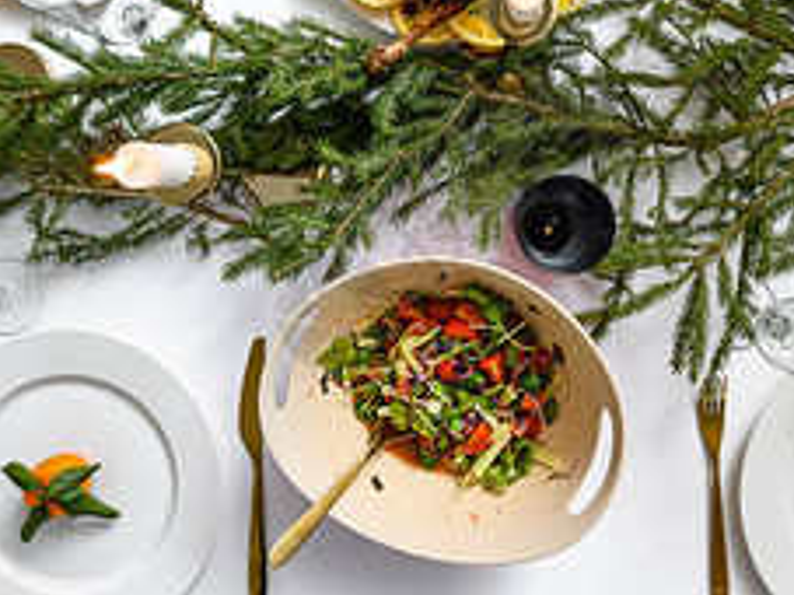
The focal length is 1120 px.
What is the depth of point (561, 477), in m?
0.922
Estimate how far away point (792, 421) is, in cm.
96.9
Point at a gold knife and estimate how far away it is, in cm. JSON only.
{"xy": [260, 470], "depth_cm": 99.6}
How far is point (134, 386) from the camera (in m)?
0.992
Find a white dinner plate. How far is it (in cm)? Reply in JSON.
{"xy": [127, 477], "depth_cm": 99.8}
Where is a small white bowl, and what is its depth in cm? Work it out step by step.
Pixel: (438, 495)
Edge pixels: (267, 369), (613, 488)
Span in pixels = √((613 - 267)² + (488 - 369)²) = 366 px
Physical span ≈ 29.9 cm
Depth = focal length · physical span / span in pixels = 1120 · 29.9 / 366 = 91.5 cm
